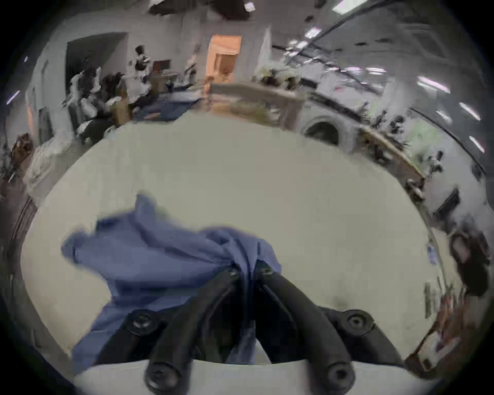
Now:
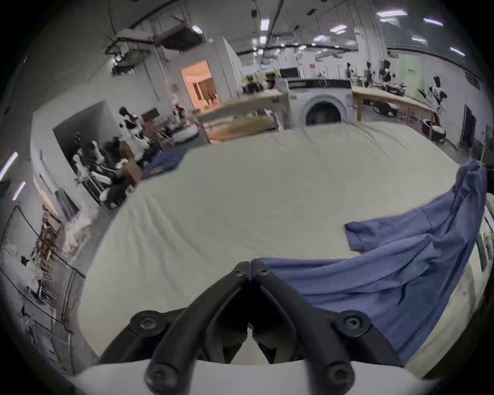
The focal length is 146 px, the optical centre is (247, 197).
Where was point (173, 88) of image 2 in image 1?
[195, 49]
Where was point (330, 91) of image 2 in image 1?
[342, 117]
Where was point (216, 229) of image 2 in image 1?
[195, 194]
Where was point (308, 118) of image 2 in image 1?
[308, 131]
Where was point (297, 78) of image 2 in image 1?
[316, 92]
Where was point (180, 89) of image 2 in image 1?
[201, 53]
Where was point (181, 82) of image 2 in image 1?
[206, 47]
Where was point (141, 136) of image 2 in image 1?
[144, 81]
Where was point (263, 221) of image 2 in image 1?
[245, 203]
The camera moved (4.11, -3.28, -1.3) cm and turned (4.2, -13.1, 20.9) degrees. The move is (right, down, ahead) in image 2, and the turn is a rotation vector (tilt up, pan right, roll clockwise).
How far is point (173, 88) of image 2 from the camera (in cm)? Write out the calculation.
Match in image 1: (195, 49)
Lens distortion: too large to triangulate
Depth: about 412.7 cm
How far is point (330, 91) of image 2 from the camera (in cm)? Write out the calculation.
Match in image 1: (342, 117)
Lens distortion: too large to triangulate
Depth: about 84.4 cm
